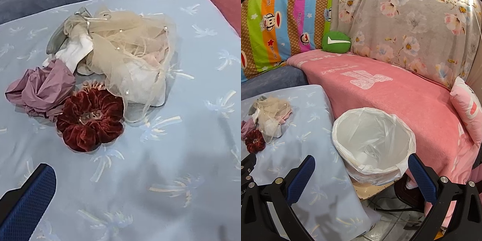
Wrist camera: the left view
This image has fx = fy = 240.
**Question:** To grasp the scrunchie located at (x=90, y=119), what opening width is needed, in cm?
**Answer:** 8.7 cm

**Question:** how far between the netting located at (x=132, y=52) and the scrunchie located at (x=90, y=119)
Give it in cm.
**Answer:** 10.2 cm

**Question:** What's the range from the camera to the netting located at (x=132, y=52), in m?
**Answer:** 0.303 m

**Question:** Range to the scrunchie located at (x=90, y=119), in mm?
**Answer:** 287 mm

